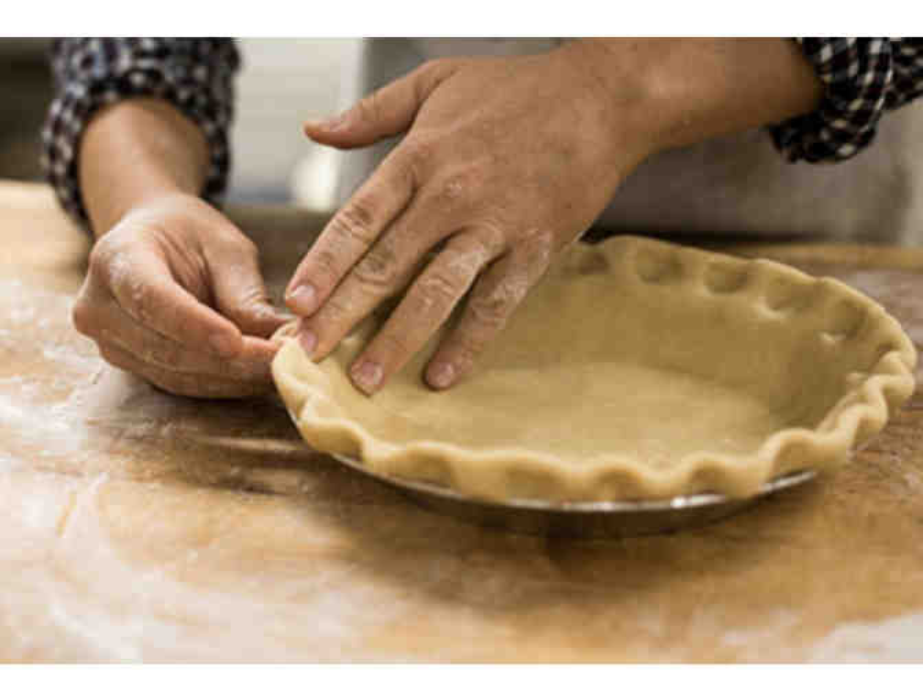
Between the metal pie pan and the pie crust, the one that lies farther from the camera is the pie crust.
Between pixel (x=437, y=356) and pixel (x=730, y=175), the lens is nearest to pixel (x=437, y=356).
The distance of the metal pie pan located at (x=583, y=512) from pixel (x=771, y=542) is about 0.082 m.
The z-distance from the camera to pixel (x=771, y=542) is 0.584 m.
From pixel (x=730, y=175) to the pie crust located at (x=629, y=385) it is 0.227 m.
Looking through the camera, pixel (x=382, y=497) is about 0.608 m away.
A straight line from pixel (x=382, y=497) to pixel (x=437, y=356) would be 0.085 m long.
